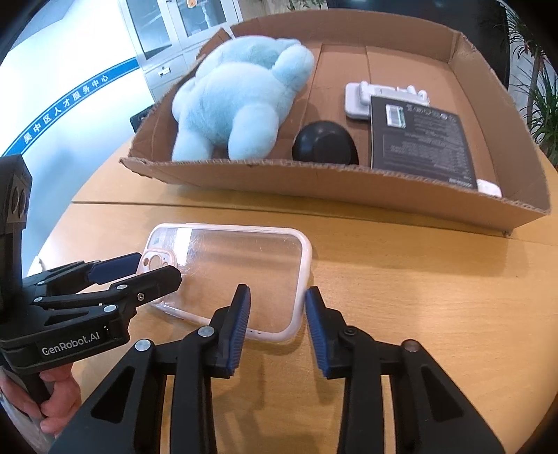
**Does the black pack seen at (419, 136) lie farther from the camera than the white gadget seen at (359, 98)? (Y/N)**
N

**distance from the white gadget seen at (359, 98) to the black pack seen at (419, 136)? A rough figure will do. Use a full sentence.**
The real-world distance between the white gadget seen at (359, 98) and the black pack seen at (419, 136) is approximately 88 mm.

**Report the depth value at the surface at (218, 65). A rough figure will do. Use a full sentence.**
From the viewpoint of this photo, the surface at (218, 65) is 174 mm away.

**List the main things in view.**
Cardboard box, blue plush toy, black rounded object, black rectangular pack, white device, clear white-rimmed object, black grippers, hand, wooden table

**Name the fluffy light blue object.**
A plush toy

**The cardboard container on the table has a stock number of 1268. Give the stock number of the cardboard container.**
The stock number of the cardboard container is 1268.

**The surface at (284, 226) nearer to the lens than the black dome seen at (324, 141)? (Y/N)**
N

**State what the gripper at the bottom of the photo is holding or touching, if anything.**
Its fingers are on either side of the white rim of a clear object, though it isn't clear whether they are gripping it.

